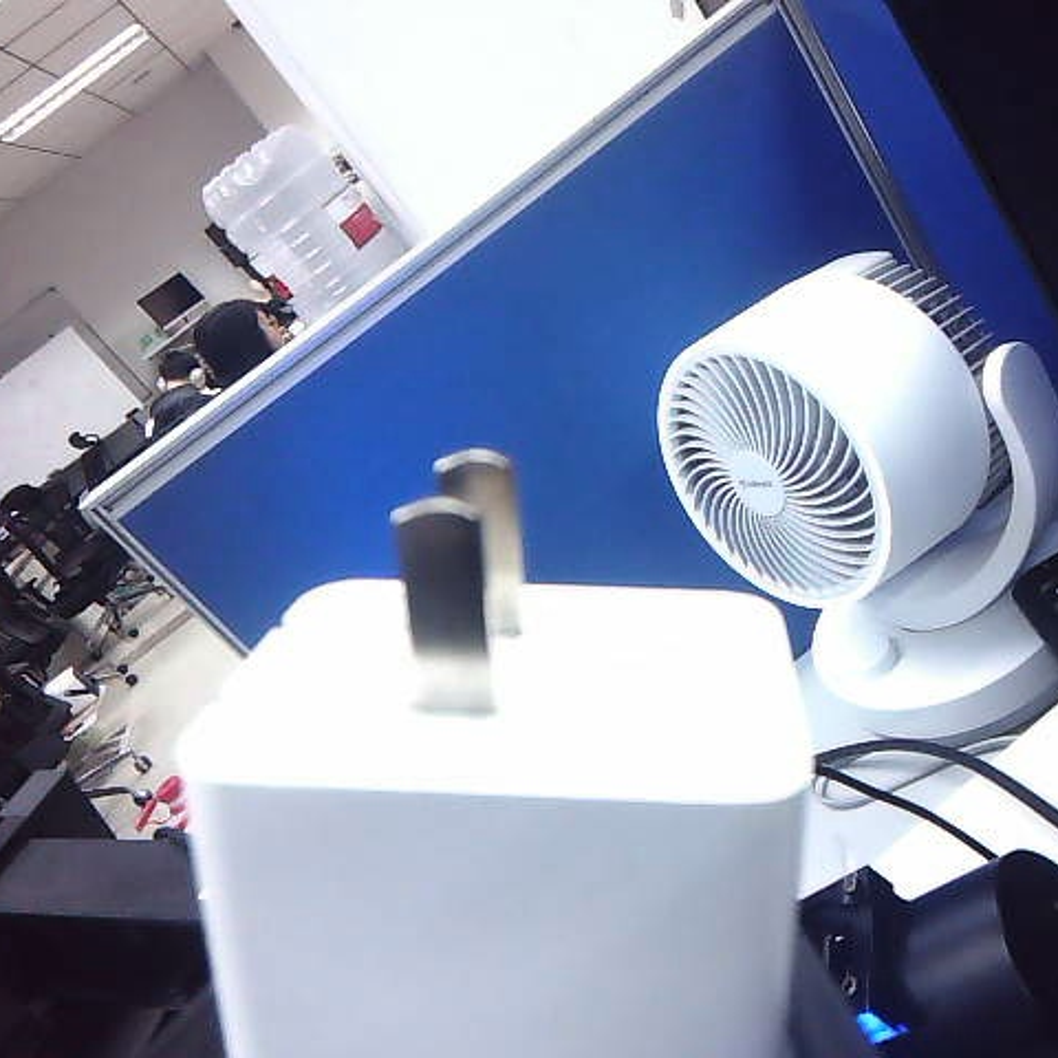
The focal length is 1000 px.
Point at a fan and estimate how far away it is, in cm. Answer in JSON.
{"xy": [867, 457], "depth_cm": 53.8}
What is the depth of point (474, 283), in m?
0.667
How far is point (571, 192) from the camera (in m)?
0.670
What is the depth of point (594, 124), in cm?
66.3
